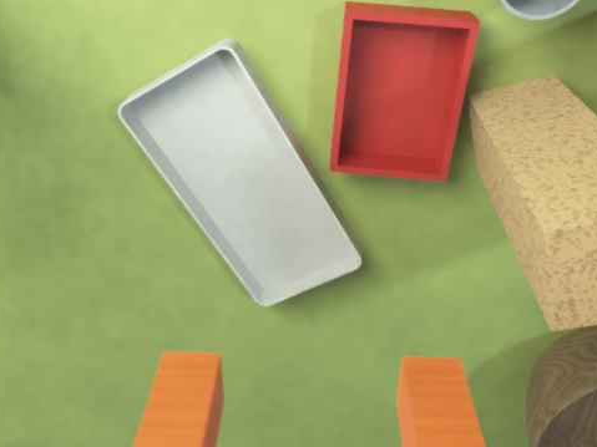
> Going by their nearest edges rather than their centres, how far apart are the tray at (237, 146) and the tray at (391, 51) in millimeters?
14 millimetres.
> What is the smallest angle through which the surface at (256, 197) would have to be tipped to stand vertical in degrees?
90 deg.
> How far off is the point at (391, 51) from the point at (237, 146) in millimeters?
118 millimetres.
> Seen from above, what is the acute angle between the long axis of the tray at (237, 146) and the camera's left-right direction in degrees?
60 deg.
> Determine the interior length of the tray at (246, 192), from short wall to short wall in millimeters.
175 millimetres.
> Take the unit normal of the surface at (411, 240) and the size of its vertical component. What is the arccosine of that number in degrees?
0 deg.
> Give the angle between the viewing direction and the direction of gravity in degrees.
31 deg.
